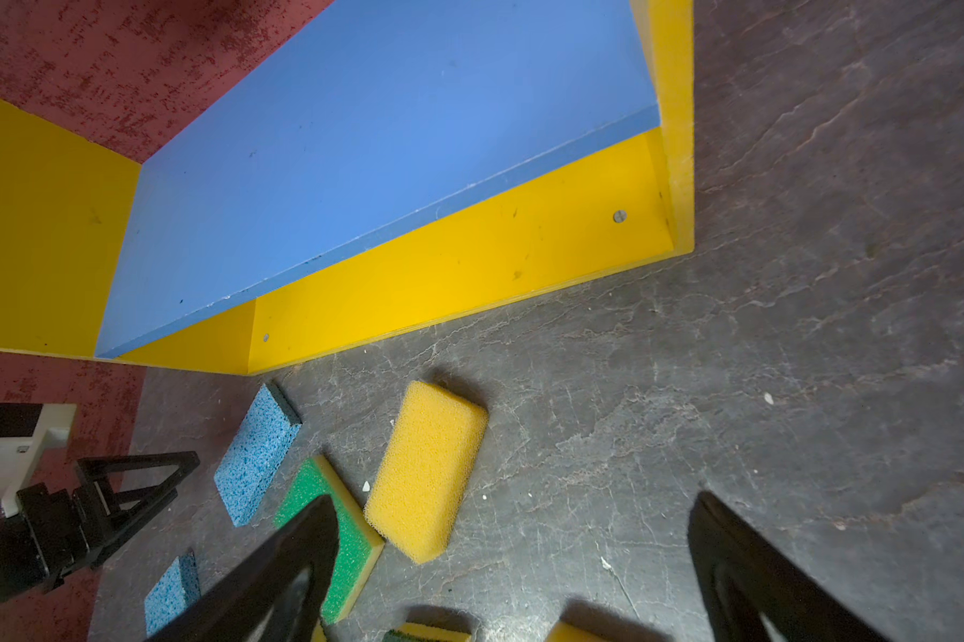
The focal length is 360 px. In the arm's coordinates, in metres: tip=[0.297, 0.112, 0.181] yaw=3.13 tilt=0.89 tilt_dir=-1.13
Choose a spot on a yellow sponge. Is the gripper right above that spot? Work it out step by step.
Yellow sponge: at (412, 504)
Going straight down, the gripper lands at: (632, 472)
Offset right in the image ≈ -0.159 m
Offset up in the image ≈ -0.026 m
Image right, in the arm's axes = (cos(yaw), sin(yaw)) = (cos(3.13), sin(3.13)) = (-1.000, 0.012)
Image up, in the arm's axes = (-sin(yaw), cos(yaw)) = (-0.012, -1.000)
Move = offset right × image right + offset up × image up = -0.159 × (-1.000, 0.012) + (-0.026) × (-0.012, -1.000) = (0.159, 0.024) m
Goal = tip + move = (0.297, 0.112) + (0.159, 0.024) = (0.456, 0.136) m
Distance to move = √(0.159² + 0.024²) = 0.161 m
Lined up (within 0.02 m)? 0.161 ≥ 0.02, so no
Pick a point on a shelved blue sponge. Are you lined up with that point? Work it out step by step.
Shelved blue sponge: at (269, 426)
Going straight down, the gripper lands at: (632, 472)
Offset right in the image ≈ -0.374 m
Offset up in the image ≈ 0.029 m
Image right, in the arm's axes = (cos(yaw), sin(yaw)) = (cos(3.13), sin(3.13)) = (-1.000, 0.012)
Image up, in the arm's axes = (-sin(yaw), cos(yaw)) = (-0.012, -1.000)
Move = offset right × image right + offset up × image up = -0.374 × (-1.000, 0.012) + 0.029 × (-0.012, -1.000) = (0.374, -0.033) m
Goal = tip + move = (0.297, 0.112) + (0.374, -0.033) = (0.671, 0.079) m
Distance to move = √(0.374² + (-0.033)²) = 0.375 m
Lined up (within 0.02 m)? 0.375 ≥ 0.02, so no
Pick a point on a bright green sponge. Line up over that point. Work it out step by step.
Bright green sponge: at (316, 480)
Going straight down, the gripper lands at: (632, 472)
Offset right in the image ≈ -0.280 m
Offset up in the image ≈ -0.016 m
Image right, in the arm's axes = (cos(yaw), sin(yaw)) = (cos(3.13), sin(3.13)) = (-1.000, 0.012)
Image up, in the arm's axes = (-sin(yaw), cos(yaw)) = (-0.012, -1.000)
Move = offset right × image right + offset up × image up = -0.280 × (-1.000, 0.012) + (-0.016) × (-0.012, -1.000) = (0.280, 0.013) m
Goal = tip + move = (0.297, 0.112) + (0.280, 0.013) = (0.577, 0.125) m
Distance to move = √(0.280² + 0.013²) = 0.280 m
Already lined up (within 0.02 m)? 0.280 ≥ 0.02, so no
